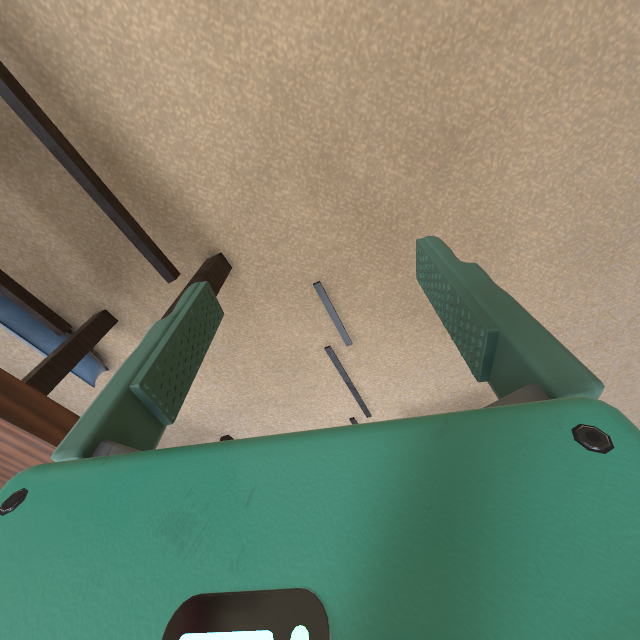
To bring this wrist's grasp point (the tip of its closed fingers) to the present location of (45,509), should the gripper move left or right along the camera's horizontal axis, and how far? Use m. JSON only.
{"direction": "left", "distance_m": 0.042}

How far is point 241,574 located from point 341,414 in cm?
169.2

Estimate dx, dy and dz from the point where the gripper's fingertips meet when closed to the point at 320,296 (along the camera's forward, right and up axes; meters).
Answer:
(0.998, 0.006, 0.075)

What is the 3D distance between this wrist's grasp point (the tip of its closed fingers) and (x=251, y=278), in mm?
1008

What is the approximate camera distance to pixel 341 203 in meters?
0.941

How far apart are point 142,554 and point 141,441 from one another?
6.1 centimetres

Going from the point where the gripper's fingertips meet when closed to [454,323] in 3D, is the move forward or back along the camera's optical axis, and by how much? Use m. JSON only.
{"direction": "back", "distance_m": 0.044}

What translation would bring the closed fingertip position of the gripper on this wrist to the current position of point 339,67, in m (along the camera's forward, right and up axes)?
(0.594, 0.055, 0.645)

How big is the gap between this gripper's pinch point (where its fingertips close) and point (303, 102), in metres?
0.866

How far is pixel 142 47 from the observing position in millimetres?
714

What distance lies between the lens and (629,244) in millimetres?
1032

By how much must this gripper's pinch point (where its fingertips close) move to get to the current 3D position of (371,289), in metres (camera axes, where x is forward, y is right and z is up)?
(0.995, 0.213, 0.103)

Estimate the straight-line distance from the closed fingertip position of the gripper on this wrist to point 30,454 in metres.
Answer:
0.524

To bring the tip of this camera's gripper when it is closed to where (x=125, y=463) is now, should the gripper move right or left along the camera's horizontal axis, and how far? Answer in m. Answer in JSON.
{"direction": "left", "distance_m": 0.032}

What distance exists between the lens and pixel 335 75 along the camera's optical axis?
74.8 cm

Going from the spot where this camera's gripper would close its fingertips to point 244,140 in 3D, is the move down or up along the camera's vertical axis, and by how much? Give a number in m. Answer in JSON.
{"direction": "up", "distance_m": 0.513}

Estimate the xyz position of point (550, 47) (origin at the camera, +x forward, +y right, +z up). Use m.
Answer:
(0.718, 0.591, 0.698)

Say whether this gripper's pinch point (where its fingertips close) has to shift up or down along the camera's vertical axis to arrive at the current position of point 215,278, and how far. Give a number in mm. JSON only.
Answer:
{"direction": "up", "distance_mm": 119}

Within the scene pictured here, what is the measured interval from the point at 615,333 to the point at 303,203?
1521mm

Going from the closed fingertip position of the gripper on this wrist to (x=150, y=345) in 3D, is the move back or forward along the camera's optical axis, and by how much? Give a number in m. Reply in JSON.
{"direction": "back", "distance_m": 0.040}
